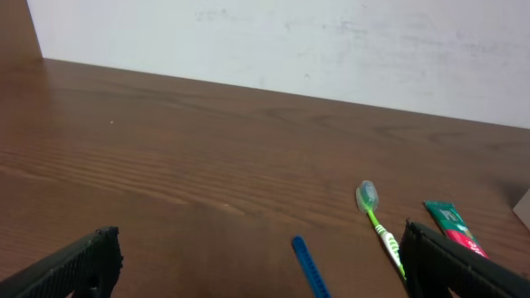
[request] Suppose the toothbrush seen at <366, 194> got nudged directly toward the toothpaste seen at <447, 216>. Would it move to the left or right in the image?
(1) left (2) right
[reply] (2) right
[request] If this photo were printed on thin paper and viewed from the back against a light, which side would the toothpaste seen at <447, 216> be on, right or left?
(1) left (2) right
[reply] (1) left
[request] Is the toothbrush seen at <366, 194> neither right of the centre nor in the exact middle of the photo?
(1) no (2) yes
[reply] (1) no
